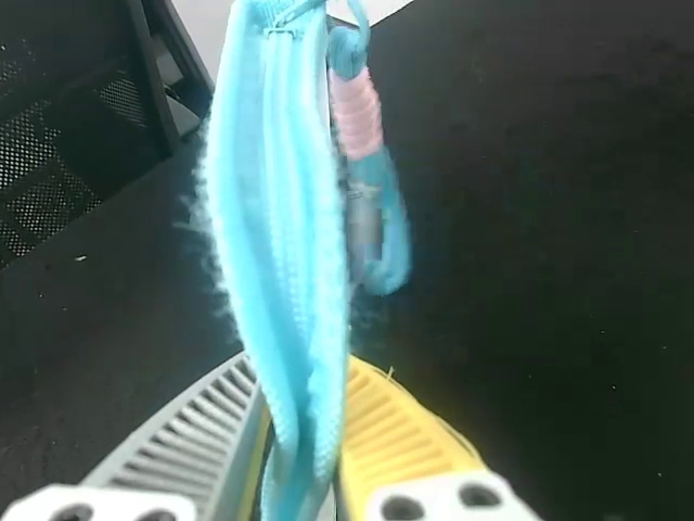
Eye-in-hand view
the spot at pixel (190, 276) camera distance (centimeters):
36
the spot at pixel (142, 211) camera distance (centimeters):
43
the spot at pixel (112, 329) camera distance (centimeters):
36
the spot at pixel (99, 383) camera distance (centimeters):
33
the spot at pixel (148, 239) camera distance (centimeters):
41
